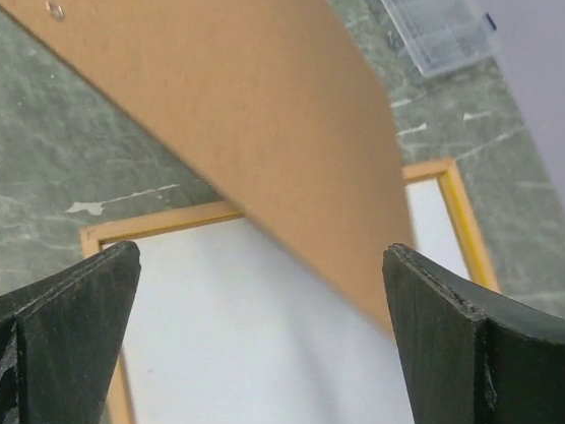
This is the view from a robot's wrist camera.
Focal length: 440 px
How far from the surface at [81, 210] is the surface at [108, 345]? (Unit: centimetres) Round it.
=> 35 centimetres
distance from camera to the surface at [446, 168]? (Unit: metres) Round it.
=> 0.54 metres
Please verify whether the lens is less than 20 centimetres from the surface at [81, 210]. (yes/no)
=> No
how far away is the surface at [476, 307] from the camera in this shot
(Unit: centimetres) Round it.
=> 9 centimetres
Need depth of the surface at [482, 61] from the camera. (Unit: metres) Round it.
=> 0.63 metres
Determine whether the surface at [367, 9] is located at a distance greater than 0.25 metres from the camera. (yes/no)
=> Yes
